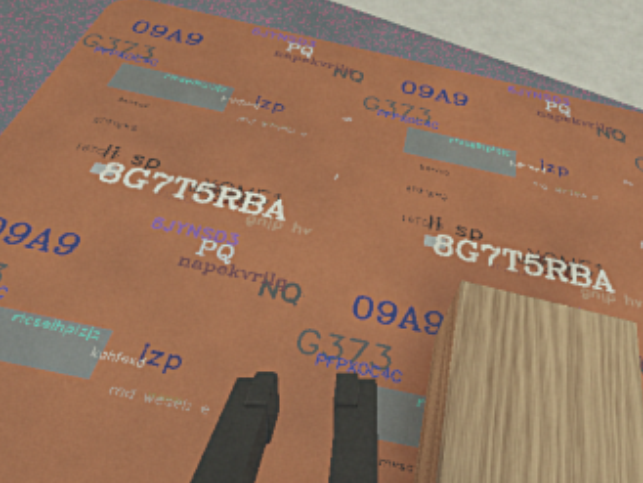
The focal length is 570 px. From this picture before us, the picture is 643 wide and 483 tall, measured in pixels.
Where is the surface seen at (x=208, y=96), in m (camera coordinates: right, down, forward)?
(-0.057, -0.073, 0.313)

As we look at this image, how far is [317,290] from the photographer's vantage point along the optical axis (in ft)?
0.784

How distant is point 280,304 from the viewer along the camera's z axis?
0.766ft

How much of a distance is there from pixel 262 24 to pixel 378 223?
165 millimetres

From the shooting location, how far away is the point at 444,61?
35.4cm

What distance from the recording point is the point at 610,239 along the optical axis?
27.0 centimetres

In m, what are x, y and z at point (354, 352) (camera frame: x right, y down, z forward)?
(0.013, 0.044, 0.221)

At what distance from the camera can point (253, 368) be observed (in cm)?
21.4

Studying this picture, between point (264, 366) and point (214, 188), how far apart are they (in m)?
0.095

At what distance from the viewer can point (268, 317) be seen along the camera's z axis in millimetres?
229

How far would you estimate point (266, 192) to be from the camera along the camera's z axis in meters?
0.272

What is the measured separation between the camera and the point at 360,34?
364 millimetres
